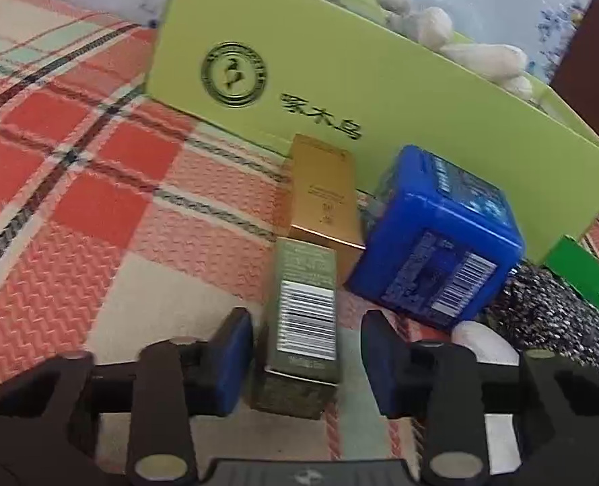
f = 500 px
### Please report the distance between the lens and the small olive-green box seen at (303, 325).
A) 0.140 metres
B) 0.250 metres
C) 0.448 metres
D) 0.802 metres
A

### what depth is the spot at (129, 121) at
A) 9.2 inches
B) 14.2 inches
A

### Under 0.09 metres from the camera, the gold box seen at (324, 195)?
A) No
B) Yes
A

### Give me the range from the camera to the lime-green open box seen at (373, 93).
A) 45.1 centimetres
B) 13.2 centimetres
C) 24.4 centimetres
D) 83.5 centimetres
C

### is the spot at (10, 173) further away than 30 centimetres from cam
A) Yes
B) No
B

